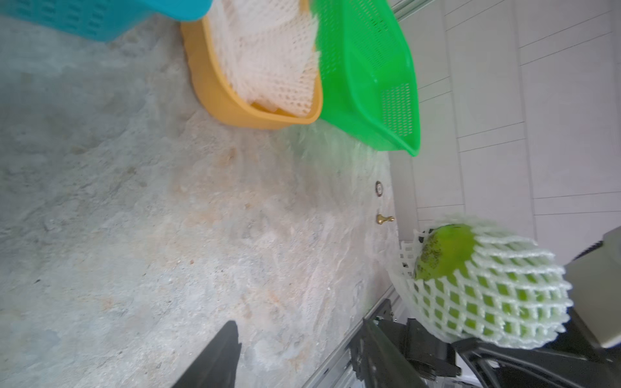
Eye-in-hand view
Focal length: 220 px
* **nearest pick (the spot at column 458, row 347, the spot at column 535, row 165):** the spot at column 458, row 347
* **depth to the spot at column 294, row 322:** 312 mm
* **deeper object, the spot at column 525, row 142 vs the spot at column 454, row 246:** the spot at column 525, row 142
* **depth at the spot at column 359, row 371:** 404 mm
